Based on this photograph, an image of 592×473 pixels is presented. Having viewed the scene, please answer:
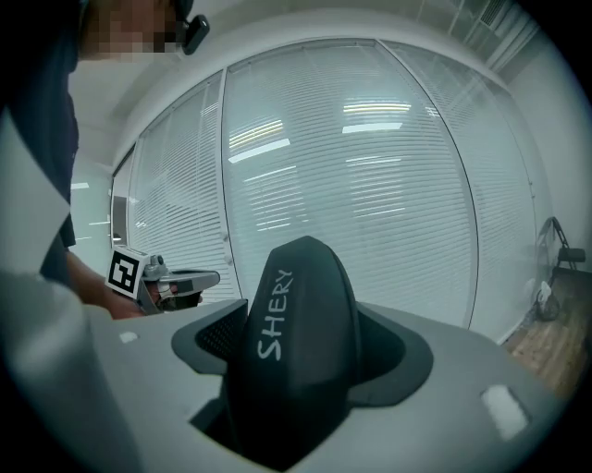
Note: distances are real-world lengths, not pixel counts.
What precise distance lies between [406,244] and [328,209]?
0.738ft

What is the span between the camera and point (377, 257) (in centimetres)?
32.6

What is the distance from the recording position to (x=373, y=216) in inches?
12.71

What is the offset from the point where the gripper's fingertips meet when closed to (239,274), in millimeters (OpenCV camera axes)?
(-171, 72, 299)

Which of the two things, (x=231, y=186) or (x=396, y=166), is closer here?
(x=396, y=166)

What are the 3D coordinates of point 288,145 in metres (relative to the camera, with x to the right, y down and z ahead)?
(-0.024, -0.249, 0.352)

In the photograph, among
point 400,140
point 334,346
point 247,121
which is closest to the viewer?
point 334,346

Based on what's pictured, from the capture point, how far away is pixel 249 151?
0.376 meters

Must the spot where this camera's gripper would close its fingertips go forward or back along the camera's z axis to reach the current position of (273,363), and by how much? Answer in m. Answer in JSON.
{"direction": "back", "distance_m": 0.061}

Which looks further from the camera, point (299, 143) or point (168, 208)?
point (168, 208)

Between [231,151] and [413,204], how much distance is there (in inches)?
21.83

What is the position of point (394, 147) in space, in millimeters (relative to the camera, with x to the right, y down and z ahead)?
(263, -235, 294)

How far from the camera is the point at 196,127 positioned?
0.423 meters

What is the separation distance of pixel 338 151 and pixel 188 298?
47.1 centimetres

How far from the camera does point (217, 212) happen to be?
1.336ft

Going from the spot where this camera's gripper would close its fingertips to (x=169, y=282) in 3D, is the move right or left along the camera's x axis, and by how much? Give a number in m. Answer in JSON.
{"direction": "left", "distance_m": 0.201}

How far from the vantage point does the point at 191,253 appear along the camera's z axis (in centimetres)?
44.5

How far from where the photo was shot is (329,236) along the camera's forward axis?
0.347 metres

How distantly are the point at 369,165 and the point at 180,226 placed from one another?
668 mm

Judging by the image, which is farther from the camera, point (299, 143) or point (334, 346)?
point (299, 143)

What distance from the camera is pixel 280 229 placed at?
37.1cm

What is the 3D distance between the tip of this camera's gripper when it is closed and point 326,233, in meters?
0.262

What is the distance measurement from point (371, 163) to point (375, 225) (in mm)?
164

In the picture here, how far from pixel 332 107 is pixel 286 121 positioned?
14.3cm

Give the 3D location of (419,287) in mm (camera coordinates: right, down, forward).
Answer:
(344, 150, 303)

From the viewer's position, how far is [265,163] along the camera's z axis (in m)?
0.367

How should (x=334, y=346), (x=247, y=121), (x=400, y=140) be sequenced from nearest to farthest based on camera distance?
(x=334, y=346)
(x=400, y=140)
(x=247, y=121)
